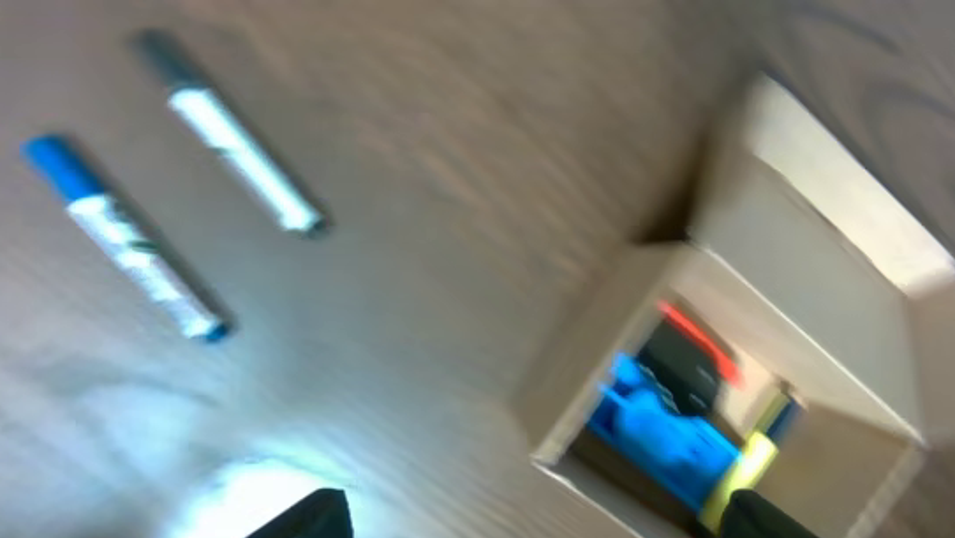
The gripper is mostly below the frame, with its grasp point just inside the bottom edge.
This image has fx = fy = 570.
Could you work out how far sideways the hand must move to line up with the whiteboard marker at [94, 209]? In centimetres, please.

left: 24.4 cm

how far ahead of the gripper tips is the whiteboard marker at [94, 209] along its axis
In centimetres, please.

23.9 cm

